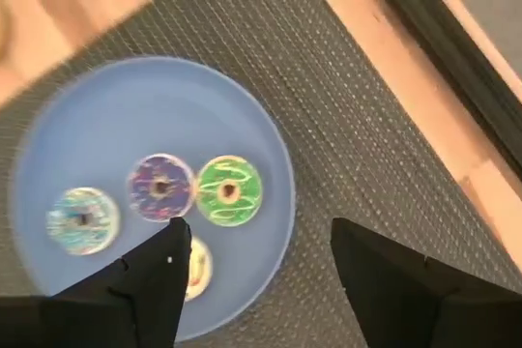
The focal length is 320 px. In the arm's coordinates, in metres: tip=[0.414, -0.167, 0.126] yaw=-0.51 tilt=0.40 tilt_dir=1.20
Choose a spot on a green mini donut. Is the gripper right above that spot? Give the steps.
Green mini donut: pixel (229, 193)
Spot straight below the gripper: (259, 211)
Gap right in the picture ≈ -0.020 m
Gap up in the picture ≈ 0.013 m
Picture right, in the arm's axes = (cos(yaw), sin(yaw)) = (cos(-0.51), sin(-0.51)) = (0.873, -0.488)
Picture up, in the arm's axes = (-sin(yaw), cos(yaw)) = (0.488, 0.873)
Move = gap right × picture right + gap up × picture up = -0.020 × (0.873, -0.488) + 0.013 × (0.488, 0.873) = (-0.011, 0.021) m
Target = tip + move = (0.414, -0.167) + (-0.011, 0.021) = (0.403, -0.146) m
Distance to move = √((-0.011)² + 0.021²) = 0.024 m
Lined up (within 0.02 m)? 0.024 ≥ 0.02, so no
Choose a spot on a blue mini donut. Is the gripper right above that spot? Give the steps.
Blue mini donut: pixel (83, 216)
Spot straight below the gripper: (259, 211)
Gap right in the picture ≈ -0.122 m
Gap up in the picture ≈ -0.003 m
Picture right, in the arm's axes = (cos(yaw), sin(yaw)) = (cos(-0.51), sin(-0.51)) = (0.873, -0.488)
Picture up, in the arm's axes = (-sin(yaw), cos(yaw)) = (0.488, 0.873)
Move = gap right × picture right + gap up × picture up = -0.122 × (0.873, -0.488) + (-0.003) × (0.488, 0.873) = (-0.108, 0.057) m
Target = tip + move = (0.414, -0.167) + (-0.108, 0.057) = (0.306, -0.110) m
Distance to move = √((-0.108)² + 0.057²) = 0.122 m
Lined up (within 0.02 m)? 0.122 ≥ 0.02, so no
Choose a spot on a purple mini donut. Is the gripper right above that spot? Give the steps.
Purple mini donut: pixel (160, 177)
Spot straight below the gripper: (259, 211)
Gap right in the picture ≈ -0.066 m
Gap up in the picture ≈ 0.024 m
Picture right, in the arm's axes = (cos(yaw), sin(yaw)) = (cos(-0.51), sin(-0.51)) = (0.873, -0.488)
Picture up, in the arm's axes = (-sin(yaw), cos(yaw)) = (0.488, 0.873)
Move = gap right × picture right + gap up × picture up = -0.066 × (0.873, -0.488) + 0.024 × (0.488, 0.873) = (-0.046, 0.053) m
Target = tip + move = (0.414, -0.167) + (-0.046, 0.053) = (0.368, -0.114) m
Distance to move = √((-0.046)² + 0.053²) = 0.070 m
Lined up (within 0.02 m)? 0.070 ≥ 0.02, so no
